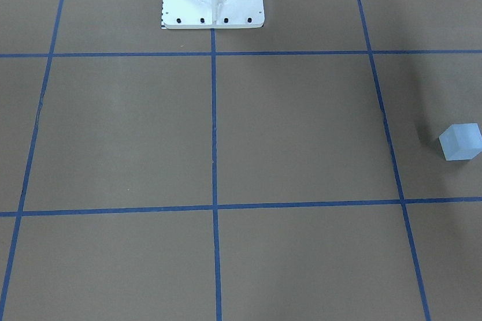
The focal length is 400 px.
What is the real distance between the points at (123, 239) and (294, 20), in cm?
70.1
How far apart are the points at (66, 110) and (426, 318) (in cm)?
87.1
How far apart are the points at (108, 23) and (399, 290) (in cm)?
91.6
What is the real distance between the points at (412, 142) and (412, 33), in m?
0.33
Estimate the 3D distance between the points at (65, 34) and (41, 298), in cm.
62.8
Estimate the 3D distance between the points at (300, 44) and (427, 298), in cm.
65.3
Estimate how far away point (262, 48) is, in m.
1.01
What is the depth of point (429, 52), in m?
1.03
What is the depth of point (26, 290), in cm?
75.0
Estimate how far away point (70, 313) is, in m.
0.74
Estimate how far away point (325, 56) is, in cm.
101.1
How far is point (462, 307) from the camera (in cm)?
77.4
